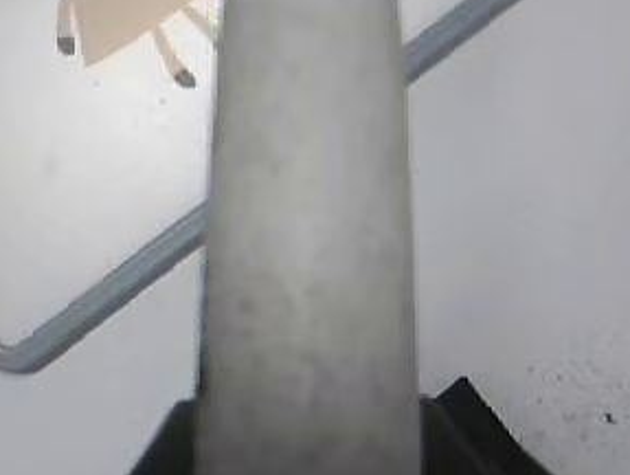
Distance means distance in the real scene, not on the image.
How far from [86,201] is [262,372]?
0.866 feet

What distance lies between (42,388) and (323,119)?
0.277m

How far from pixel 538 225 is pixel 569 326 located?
0.113 feet

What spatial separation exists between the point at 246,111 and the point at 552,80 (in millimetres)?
268

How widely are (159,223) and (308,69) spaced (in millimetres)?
254

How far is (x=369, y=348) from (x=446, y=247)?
0.852 ft

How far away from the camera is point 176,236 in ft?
1.133

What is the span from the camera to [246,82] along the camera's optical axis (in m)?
0.098

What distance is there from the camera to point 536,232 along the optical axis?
0.349 meters

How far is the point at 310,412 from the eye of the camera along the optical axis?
0.297 ft

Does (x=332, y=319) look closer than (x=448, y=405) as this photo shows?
Yes

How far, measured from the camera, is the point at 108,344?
35.2cm

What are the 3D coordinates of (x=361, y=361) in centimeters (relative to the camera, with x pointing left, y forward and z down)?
(-0.4, 9.3, 1.1)

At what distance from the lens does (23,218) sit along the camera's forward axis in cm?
34.6

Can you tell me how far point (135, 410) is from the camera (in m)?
0.351

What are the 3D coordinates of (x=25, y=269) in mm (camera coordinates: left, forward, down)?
(93, 346, 10)

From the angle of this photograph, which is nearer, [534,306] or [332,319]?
[332,319]

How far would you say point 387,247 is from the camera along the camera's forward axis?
96 mm

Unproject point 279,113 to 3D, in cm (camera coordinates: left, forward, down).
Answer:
(0.3, 9.6, -1.1)

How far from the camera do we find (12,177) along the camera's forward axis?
0.346m
